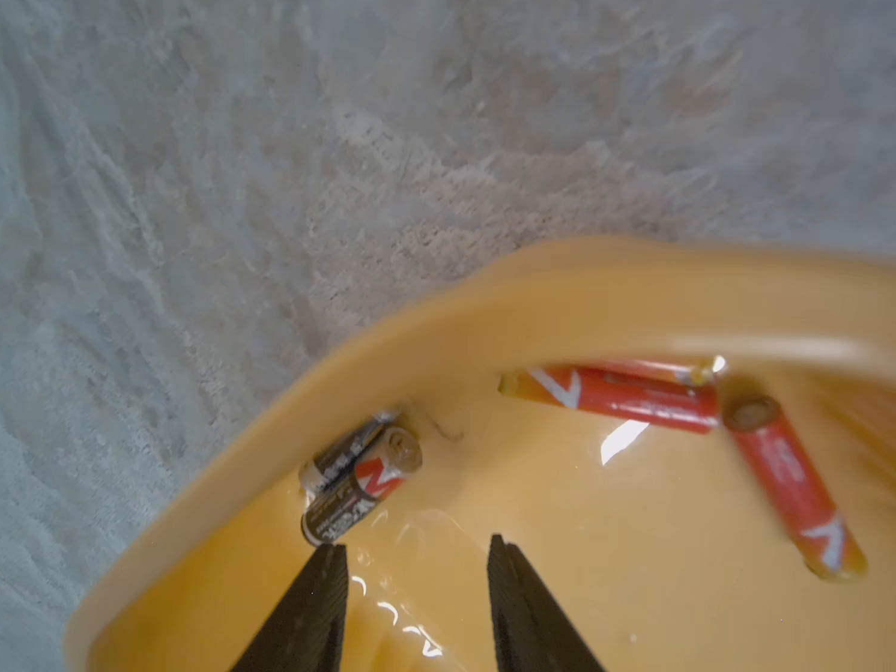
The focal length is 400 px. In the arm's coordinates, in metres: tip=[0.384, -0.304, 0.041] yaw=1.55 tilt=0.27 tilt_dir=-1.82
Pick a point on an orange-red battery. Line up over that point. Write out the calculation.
Orange-red battery: pixel (761, 430)
Going straight down, the gripper lands at: (442, 481)
Gap right in the image: about 0.066 m
Gap up in the image: about 0.033 m
Image right, in the arm's axes = (cos(yaw), sin(yaw)) = (cos(1.55), sin(1.55)) = (0.021, 1.000)
Image up, in the arm's axes = (-sin(yaw), cos(yaw)) = (-1.000, 0.021)
Move = gap right * image right + gap up * image up = 0.066 * (0.021, 1.000) + 0.033 * (-1.000, 0.021) = (-0.032, 0.067) m
Goal = tip + move = (0.384, -0.304) + (-0.032, 0.067) = (0.352, -0.237) m
Length of the move = sqrt((-0.032)^2 + 0.067^2) = 0.074 m
Already lined up (within 0.02 m)? 0.074 >= 0.02, so no
